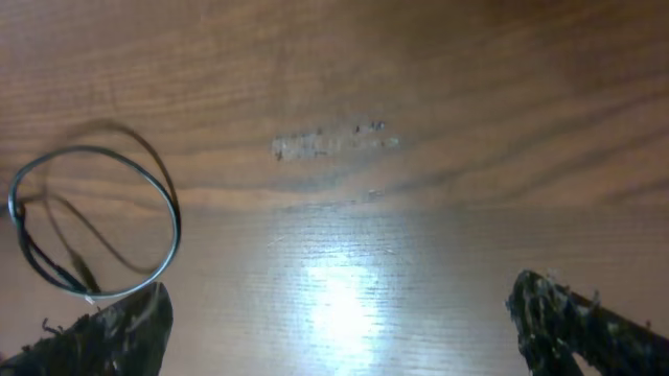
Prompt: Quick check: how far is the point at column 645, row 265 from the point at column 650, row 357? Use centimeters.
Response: 17.1

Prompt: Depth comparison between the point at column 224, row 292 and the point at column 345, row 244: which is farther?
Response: point at column 224, row 292

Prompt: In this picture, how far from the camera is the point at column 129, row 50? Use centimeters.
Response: 24.2

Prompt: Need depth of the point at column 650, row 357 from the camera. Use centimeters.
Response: 5.5

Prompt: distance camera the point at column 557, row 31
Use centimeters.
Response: 16.8

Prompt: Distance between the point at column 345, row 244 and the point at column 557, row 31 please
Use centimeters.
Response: 16.7

